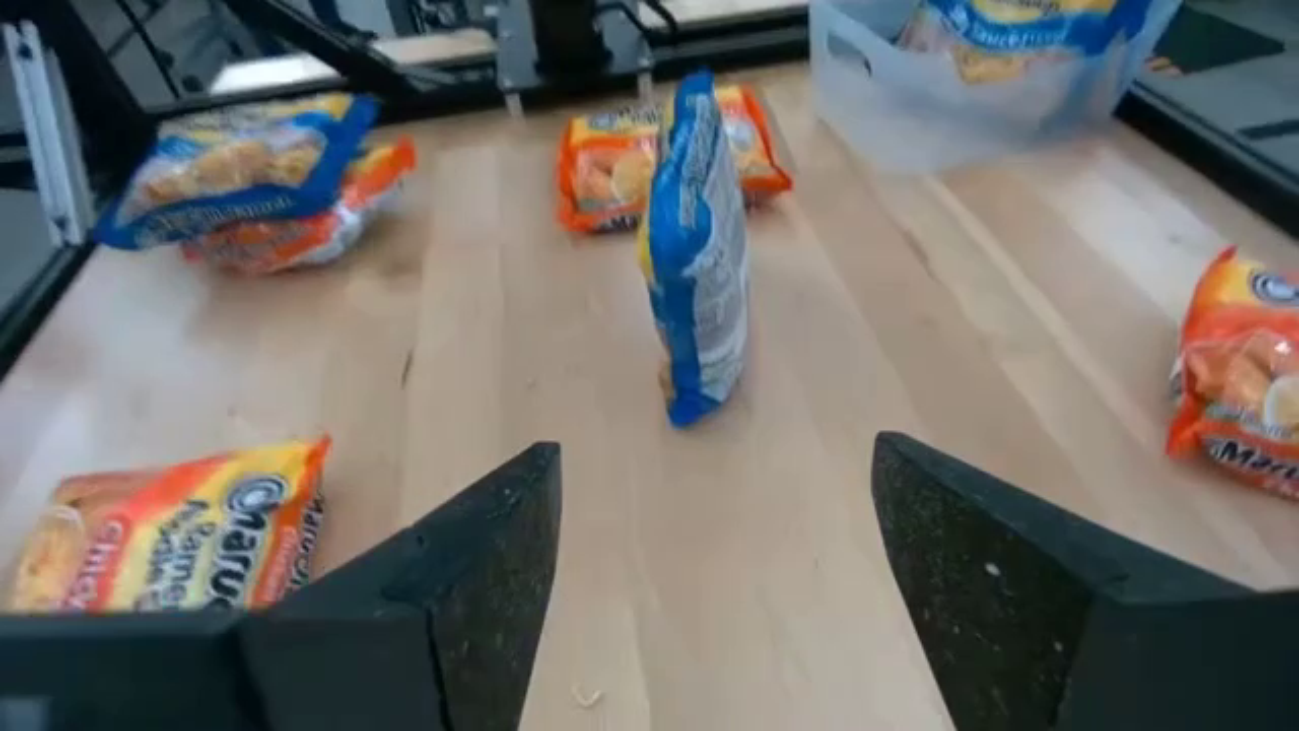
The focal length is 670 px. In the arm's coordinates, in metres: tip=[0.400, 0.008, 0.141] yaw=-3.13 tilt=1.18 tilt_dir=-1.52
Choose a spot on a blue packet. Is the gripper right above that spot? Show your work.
Blue packet: at (246, 163)
Where the gripper would land: below the image
Error right in the image ≈ -0.241 m
Error up in the image ≈ 0.277 m
Image right, in the arm's axes = (cos(yaw), sin(yaw)) = (cos(-3.13), sin(-3.13)) = (-1.000, -0.012)
Image up, in the arm's axes = (-sin(yaw), cos(yaw)) = (0.012, -1.000)
Move = error right × image right + error up × image up = -0.241 × (-1.000, -0.012) + 0.277 × (0.012, -1.000) = (0.244, -0.274) m
Target = tip + move = (0.400, 0.008) + (0.244, -0.274) = (0.644, -0.266) m
Distance to move = √(0.244² + (-0.274)²) = 0.367 m
Lined up (within 0.02 m)? 0.367 ≥ 0.02, so no
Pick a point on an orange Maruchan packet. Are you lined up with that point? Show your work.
Orange Maruchan packet: at (1239, 358)
Where the gripper would land: below the image
Error right in the image ≈ 0.214 m
Error up in the image ≈ 0.126 m
Image right, in the arm's axes = (cos(yaw), sin(yaw)) = (cos(-3.13), sin(-3.13)) = (-1.000, -0.012)
Image up, in the arm's axes = (-sin(yaw), cos(yaw)) = (0.012, -1.000)
Move = error right × image right + error up × image up = 0.214 × (-1.000, -0.012) + 0.126 × (0.012, -1.000) = (-0.212, -0.129) m
Target = tip + move = (0.400, 0.008) + (-0.212, -0.129) = (0.188, -0.121) m
Distance to move = √((-0.212)² + (-0.129)²) = 0.248 m
Lined up (within 0.02 m)? 0.248 ≥ 0.02, so no
